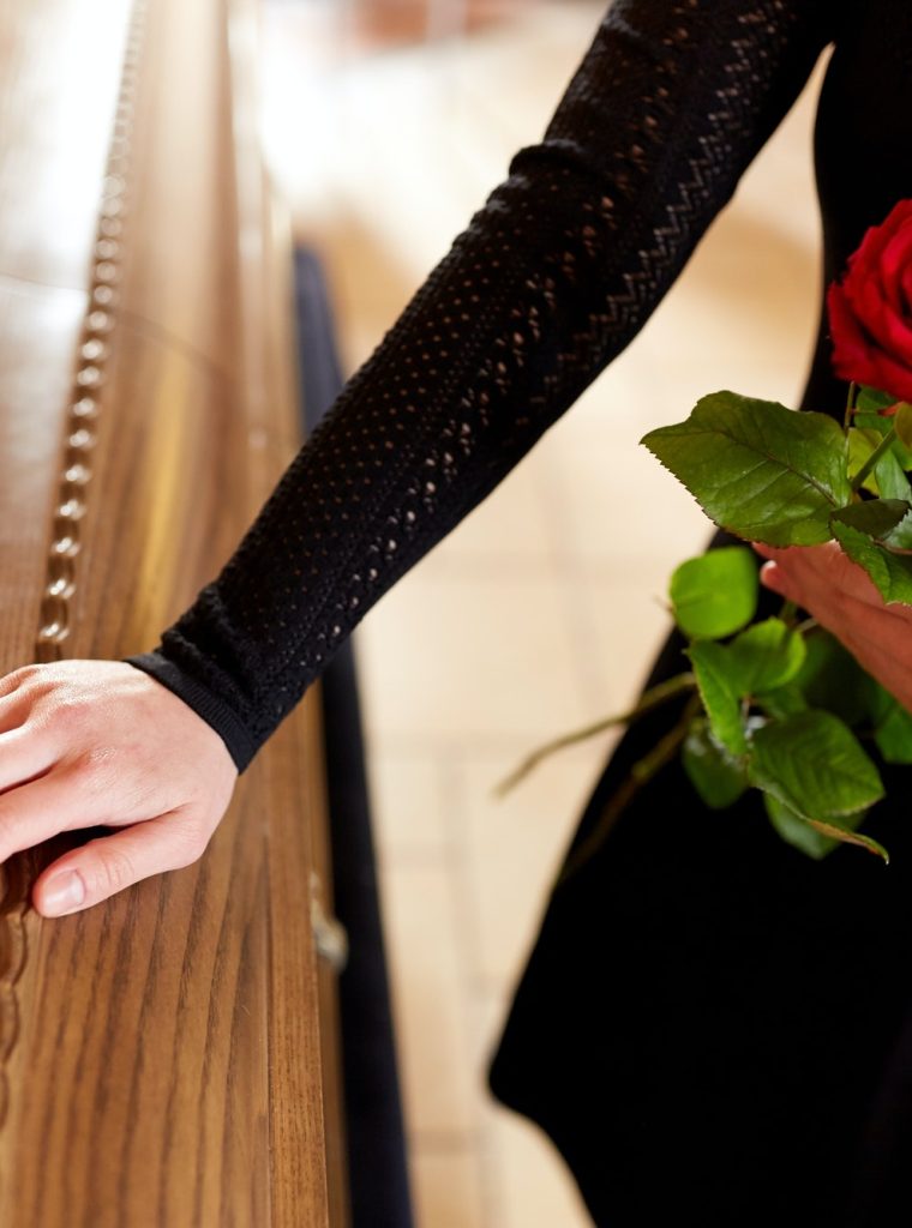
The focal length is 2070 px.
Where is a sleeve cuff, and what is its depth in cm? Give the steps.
Pixel: (201, 704)
Endpoints: (143, 652), (253, 754)
Apparent size = √((253 − 143)² + (754 − 652)²) = 150 px
Real size ≈ 6.6 cm
Depth = focal length × real size / apparent size = 2070 × 6.6 / 150 = 91.1 cm
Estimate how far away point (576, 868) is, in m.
1.33
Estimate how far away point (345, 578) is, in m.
0.95
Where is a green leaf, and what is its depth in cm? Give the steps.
Pixel: (760, 468)
Endpoints: (652, 431), (846, 503)
Apparent size = √((846 − 652)² + (503 − 431)²) = 207 px
Real size ≈ 8.3 cm
Depth = focal length × real size / apparent size = 2070 × 8.3 / 207 = 83.0 cm
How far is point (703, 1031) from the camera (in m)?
1.28
